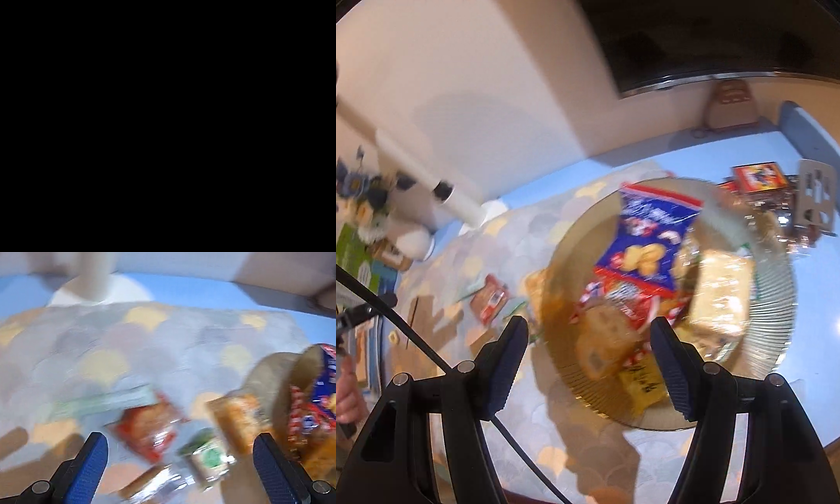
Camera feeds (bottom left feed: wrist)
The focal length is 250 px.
A grasp on the red packet located at <149, 430> requires a jaw opening of about 7 centimeters.
